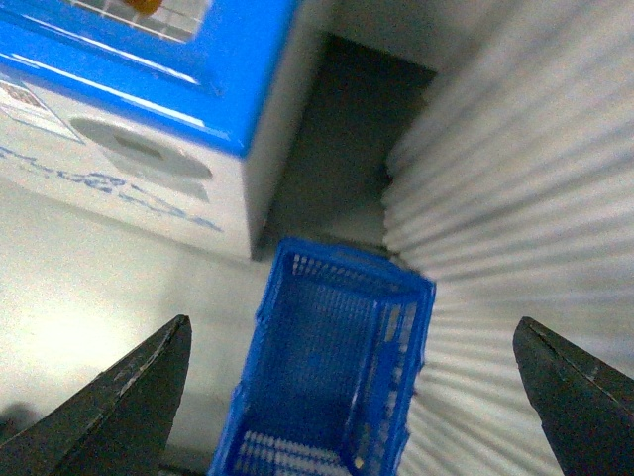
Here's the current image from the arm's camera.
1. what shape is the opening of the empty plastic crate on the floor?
roughly rectangular
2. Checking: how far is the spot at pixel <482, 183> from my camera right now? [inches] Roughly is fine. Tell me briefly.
Looks like 21 inches.
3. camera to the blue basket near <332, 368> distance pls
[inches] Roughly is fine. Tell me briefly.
Roughly 32 inches from the viewpoint.
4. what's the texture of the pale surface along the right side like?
it has a row of ridges or folds running along it, like corrugated panelling or a pleated curtain.
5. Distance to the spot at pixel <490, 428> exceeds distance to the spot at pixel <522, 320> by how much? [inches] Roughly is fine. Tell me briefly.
Approximately 17 inches.
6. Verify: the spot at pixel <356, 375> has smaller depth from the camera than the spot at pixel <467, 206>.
No.
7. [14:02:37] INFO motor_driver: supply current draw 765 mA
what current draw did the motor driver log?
765 mA
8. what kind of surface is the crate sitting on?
a plain greyish floor
